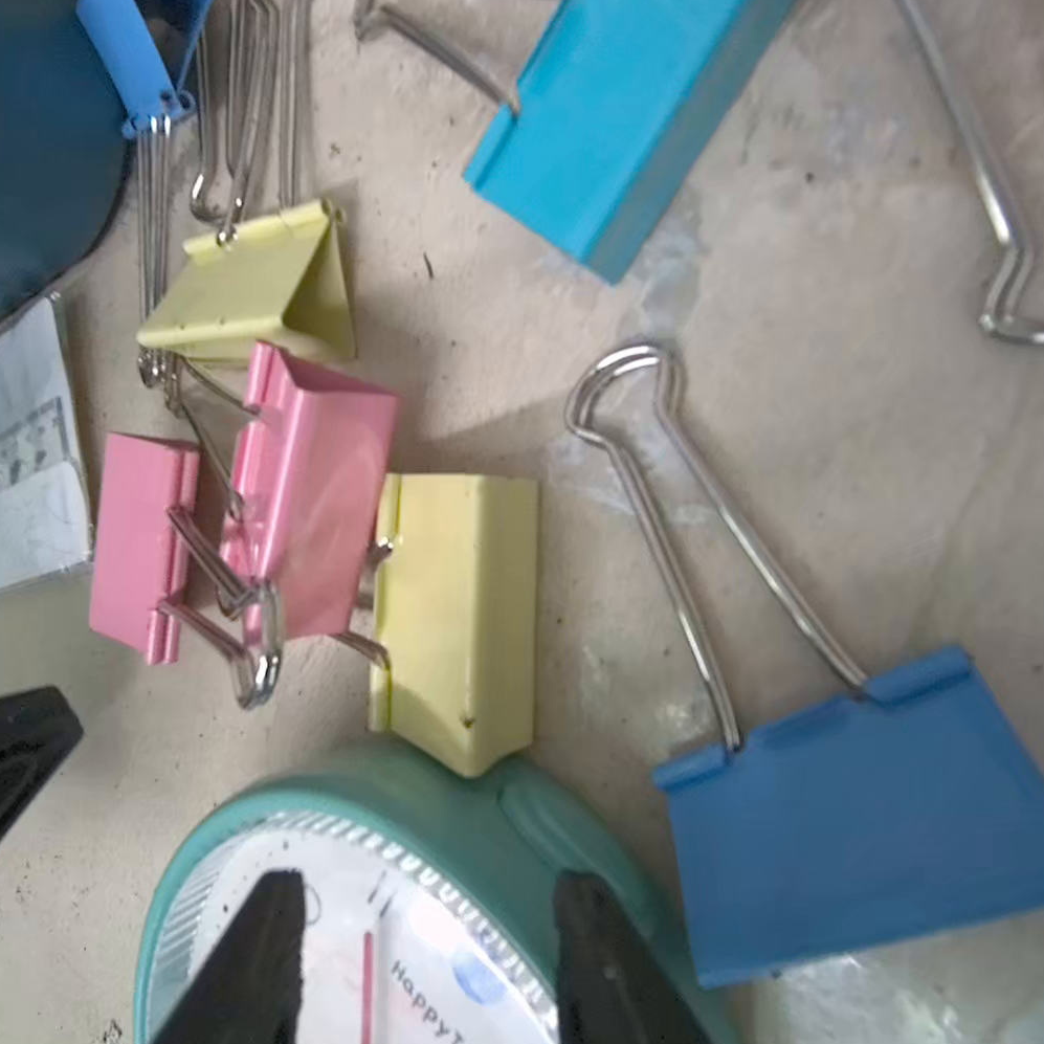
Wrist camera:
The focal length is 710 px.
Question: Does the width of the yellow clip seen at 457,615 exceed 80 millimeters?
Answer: No.

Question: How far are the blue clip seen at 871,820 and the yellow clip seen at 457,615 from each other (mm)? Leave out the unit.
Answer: 70

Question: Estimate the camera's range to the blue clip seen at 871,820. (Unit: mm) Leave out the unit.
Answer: 100

